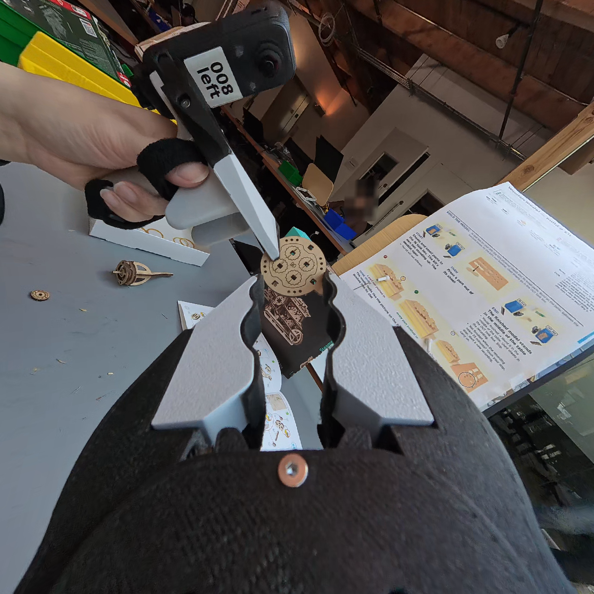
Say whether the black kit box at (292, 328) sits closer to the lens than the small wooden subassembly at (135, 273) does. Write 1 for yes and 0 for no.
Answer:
0
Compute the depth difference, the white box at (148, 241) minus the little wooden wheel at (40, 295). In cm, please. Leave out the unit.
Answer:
13.1
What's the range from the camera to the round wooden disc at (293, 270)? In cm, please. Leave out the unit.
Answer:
15.6
